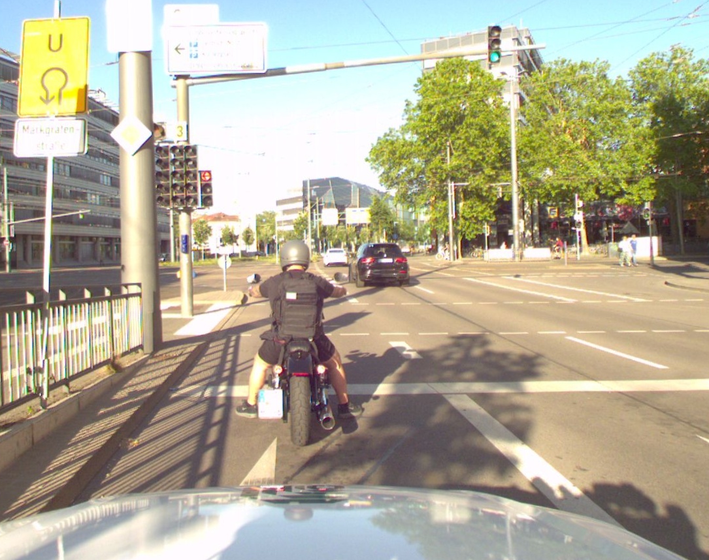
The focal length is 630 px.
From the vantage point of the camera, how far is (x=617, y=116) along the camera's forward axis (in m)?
65.7

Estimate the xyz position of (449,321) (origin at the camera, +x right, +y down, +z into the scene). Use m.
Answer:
(1.82, 0.80, 13.17)

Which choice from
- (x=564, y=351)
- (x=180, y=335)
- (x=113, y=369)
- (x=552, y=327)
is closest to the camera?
(x=113, y=369)

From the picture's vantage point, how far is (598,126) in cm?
6152

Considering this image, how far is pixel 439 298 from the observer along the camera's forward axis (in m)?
18.7

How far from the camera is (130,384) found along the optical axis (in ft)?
20.9

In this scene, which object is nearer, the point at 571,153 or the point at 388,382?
the point at 388,382

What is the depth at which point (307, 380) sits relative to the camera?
4.78m

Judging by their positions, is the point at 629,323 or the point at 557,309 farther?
the point at 557,309

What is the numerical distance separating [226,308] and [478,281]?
1331 cm

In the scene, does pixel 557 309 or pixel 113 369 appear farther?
pixel 557 309

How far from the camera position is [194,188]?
13619 mm

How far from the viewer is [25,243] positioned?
73.6 meters

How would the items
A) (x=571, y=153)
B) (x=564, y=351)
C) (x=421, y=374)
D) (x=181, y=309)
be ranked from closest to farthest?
(x=421, y=374) → (x=564, y=351) → (x=181, y=309) → (x=571, y=153)

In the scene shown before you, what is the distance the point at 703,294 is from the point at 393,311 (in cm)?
1001

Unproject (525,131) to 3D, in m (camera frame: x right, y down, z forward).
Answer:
(16.87, -15.00, 65.91)

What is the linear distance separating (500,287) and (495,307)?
276 inches

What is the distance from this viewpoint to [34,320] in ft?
45.0

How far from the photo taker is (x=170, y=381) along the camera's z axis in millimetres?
7116

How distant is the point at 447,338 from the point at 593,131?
209 feet

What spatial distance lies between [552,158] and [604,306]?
47.9 metres

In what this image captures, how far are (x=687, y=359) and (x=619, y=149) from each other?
59.6 m

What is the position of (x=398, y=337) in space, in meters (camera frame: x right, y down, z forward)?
(0.65, 0.92, 10.70)
